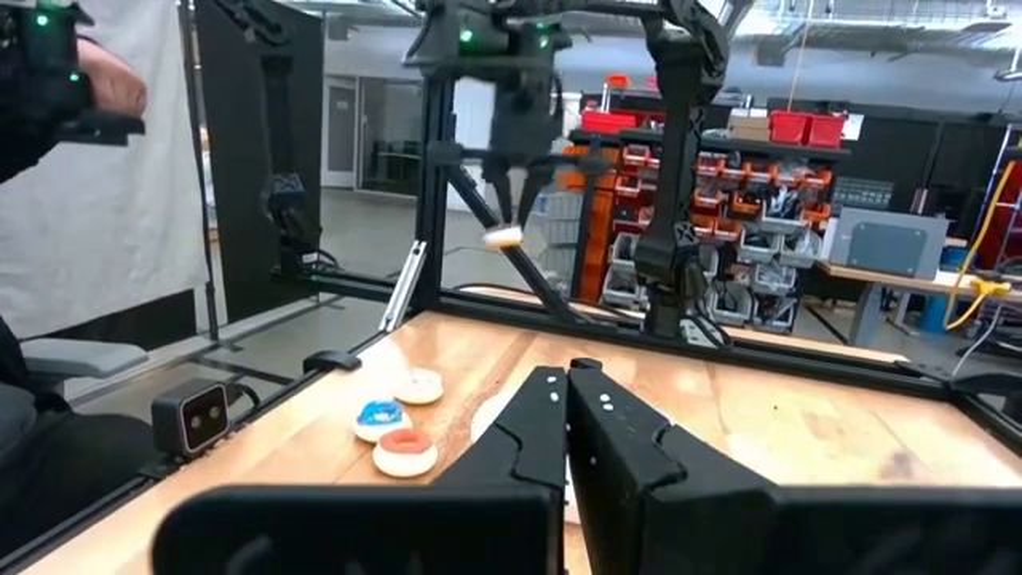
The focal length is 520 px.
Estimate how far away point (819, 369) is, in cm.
68.2
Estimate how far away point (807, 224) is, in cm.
201.2
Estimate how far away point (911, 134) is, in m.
3.39
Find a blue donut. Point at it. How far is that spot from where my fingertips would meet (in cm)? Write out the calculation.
Where the fingertips would meet: at (564, 377), depth ≈ 10.9 cm
Blue donut: at (380, 412), depth ≈ 45.8 cm
Forward = object depth - fingertip depth = 45.8 - 10.9 = 34.9 cm
Right of the fingertips ≈ -12.9 cm
Down from the fingertips ≈ 9.1 cm
Distance = sqrt(forward^2 + right^2 + down^2) = sqrt(34.9^2 + (-12.9)^2 + 9.1^2) = 38.3 cm
